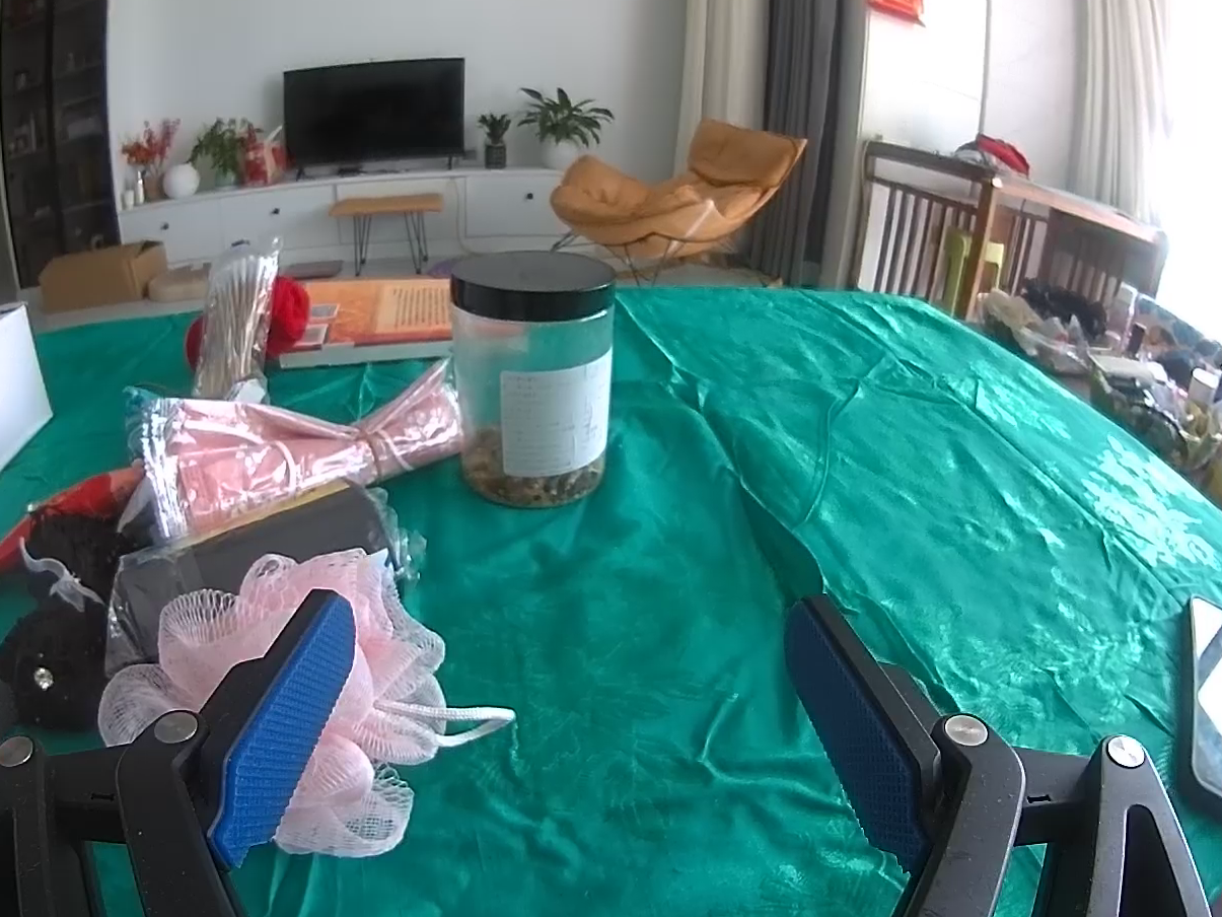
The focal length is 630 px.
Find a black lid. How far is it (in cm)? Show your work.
Location: (507, 286)
Endpoints: (450, 286), (614, 286)
Size in the image = 614 − 450 = 164 px
Physical size ≈ 7.7 cm
Depth = focal length × physical size / size in the image = 630 × 7.7 / 164 = 29.6 cm
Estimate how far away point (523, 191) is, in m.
2.758
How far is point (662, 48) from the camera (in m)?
2.644
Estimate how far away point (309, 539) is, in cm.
22.1
